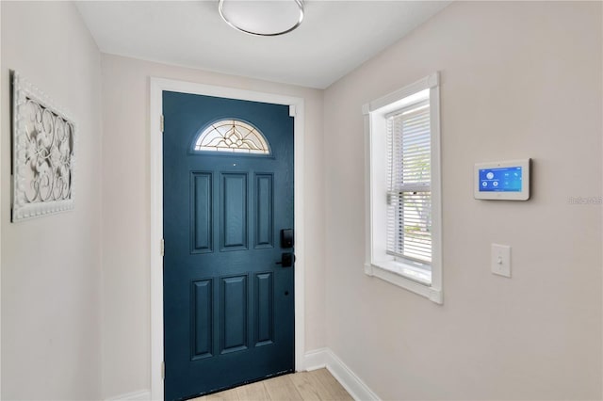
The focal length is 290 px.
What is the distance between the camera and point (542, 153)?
41.7 inches

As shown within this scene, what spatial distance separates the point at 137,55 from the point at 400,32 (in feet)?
5.39

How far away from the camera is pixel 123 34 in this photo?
1660mm

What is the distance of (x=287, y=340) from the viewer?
2.38m

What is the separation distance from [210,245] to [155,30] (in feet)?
4.52

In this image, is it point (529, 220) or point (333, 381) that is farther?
point (333, 381)

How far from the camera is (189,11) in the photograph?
146 centimetres

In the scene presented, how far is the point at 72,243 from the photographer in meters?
1.32

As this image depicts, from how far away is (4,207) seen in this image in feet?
2.57

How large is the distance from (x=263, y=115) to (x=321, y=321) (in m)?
1.79

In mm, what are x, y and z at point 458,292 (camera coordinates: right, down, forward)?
(740, 433, 1378)

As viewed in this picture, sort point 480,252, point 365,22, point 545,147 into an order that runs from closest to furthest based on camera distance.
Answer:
point 545,147 → point 480,252 → point 365,22

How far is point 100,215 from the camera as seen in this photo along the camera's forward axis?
182 centimetres

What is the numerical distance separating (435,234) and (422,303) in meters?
0.39

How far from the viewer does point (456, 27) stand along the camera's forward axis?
1.37m

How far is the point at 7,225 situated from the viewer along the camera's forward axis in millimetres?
799

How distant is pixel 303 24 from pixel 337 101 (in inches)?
31.9

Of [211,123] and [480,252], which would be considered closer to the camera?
[480,252]

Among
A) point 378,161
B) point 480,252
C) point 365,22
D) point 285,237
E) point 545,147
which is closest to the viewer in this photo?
point 545,147

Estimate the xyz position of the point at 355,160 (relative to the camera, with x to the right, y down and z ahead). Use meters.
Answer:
(0.39, -0.29, 2.11)

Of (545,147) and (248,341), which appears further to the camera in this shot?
(248,341)

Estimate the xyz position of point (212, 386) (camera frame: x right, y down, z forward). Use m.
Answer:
(-0.65, 1.36, 2.13)

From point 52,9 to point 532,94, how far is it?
6.02 ft
